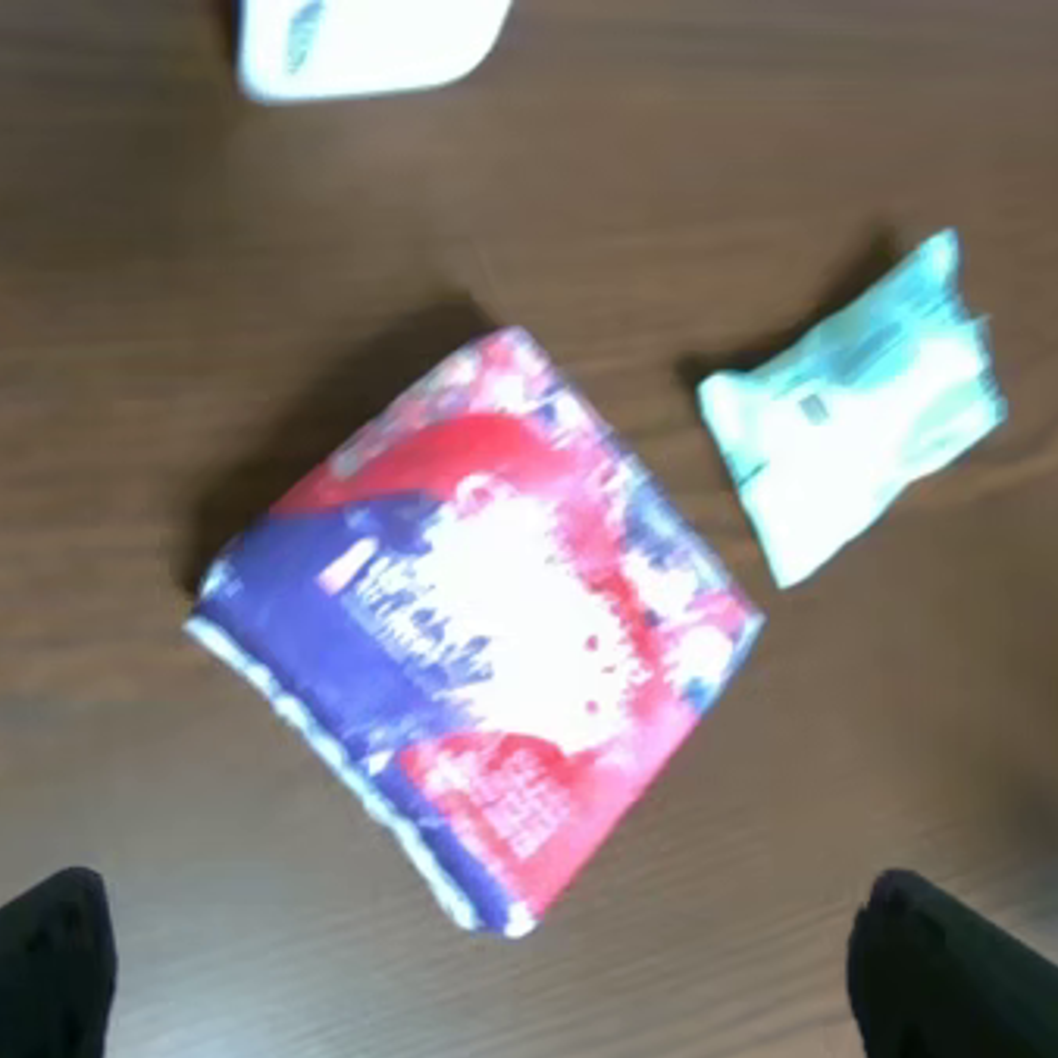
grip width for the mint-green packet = 6.7 centimeters
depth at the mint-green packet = 35.5 centimeters
